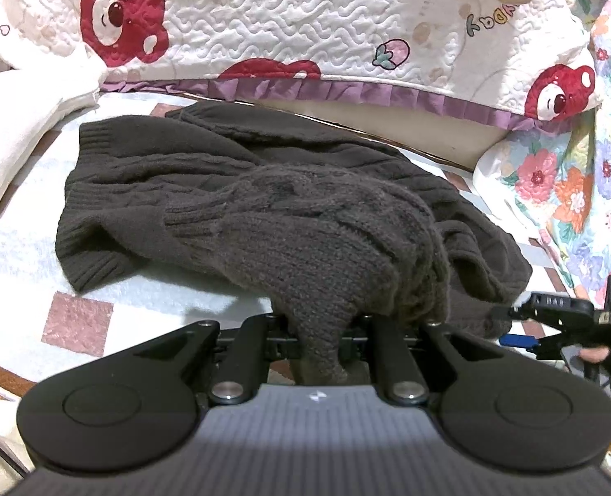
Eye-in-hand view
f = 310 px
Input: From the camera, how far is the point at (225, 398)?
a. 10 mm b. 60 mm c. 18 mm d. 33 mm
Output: b
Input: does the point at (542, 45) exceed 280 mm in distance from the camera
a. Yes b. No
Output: a
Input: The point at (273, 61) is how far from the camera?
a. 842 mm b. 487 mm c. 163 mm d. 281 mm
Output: b
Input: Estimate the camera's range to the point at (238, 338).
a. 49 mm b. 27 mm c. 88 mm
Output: c
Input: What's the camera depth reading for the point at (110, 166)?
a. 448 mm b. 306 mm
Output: b
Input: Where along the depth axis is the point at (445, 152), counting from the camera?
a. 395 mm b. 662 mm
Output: b
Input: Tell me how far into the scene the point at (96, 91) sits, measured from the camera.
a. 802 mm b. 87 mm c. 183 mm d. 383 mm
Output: d
